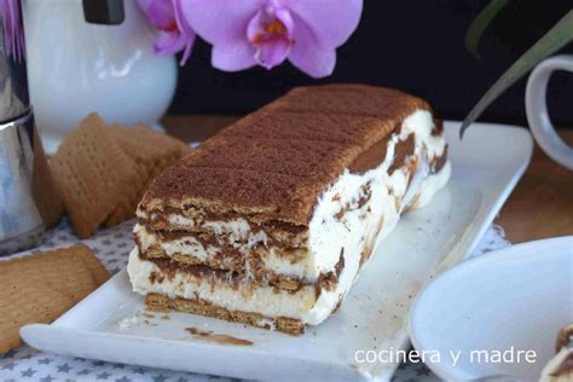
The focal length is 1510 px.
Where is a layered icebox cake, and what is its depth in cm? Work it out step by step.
Location: (285, 206)
Endpoints: (135, 290), (435, 119)
Apparent span = √((435 - 135)² + (290 - 119)²) = 345 px
Actual span ≈ 20.1 cm
Distance = focal length · actual span / apparent span = 1510 · 20.1 / 345 = 88.0 cm
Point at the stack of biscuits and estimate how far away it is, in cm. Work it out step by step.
Location: (109, 171)
Endpoints: (64, 203), (161, 133)
Apparent span = √((161 - 64)² + (203 - 133)²) = 120 px
Actual span ≈ 8.1 cm
Distance = focal length · actual span / apparent span = 1510 · 8.1 / 120 = 101.9 cm
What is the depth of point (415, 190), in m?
1.011
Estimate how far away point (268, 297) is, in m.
0.859
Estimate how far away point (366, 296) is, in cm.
89.1
